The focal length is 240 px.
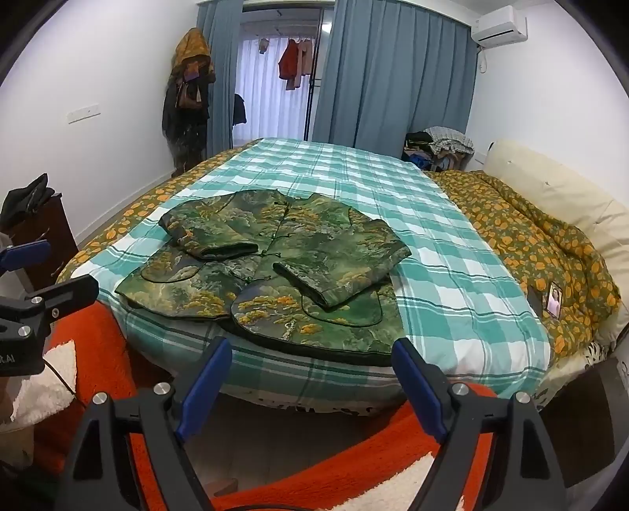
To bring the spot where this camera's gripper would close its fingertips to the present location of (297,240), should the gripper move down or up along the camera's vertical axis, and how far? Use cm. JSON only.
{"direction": "up", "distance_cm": 11.5}

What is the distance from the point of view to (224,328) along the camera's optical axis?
354 mm

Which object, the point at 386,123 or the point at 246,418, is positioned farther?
the point at 386,123

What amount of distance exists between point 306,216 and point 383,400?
529 mm

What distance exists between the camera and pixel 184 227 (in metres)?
0.505

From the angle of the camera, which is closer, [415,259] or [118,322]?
[118,322]

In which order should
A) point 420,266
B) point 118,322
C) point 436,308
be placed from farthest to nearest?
1. point 420,266
2. point 436,308
3. point 118,322

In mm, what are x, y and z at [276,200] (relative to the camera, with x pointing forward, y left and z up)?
(763, 111, 233)

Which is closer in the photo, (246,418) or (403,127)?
(246,418)

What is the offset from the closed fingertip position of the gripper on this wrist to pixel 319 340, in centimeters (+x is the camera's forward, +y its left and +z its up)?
(22.1, -1.2, -6.5)

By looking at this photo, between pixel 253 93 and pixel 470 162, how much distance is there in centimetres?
345.0

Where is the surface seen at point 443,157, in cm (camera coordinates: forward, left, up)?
(208.5, -139.6, 120.8)

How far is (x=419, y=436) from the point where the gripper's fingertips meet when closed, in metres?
0.221

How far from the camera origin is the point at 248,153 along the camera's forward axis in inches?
52.56

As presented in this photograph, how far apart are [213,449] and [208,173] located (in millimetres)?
1139

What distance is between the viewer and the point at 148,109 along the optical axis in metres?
1.604

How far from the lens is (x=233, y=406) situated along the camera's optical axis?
2.315 feet

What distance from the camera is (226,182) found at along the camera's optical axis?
93.1 cm

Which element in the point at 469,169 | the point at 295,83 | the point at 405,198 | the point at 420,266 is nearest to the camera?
the point at 420,266

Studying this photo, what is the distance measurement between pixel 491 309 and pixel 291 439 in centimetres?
70.8

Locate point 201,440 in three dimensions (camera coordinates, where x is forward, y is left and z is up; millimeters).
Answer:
(583, 349, -537)

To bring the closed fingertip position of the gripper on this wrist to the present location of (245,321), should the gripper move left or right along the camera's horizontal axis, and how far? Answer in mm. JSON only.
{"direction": "left", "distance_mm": 96}

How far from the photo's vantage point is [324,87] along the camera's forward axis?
202.3cm

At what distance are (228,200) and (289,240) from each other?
0.979ft

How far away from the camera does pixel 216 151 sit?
8.246ft

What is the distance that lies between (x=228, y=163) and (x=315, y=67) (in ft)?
6.796

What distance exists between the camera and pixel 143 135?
172.0 centimetres
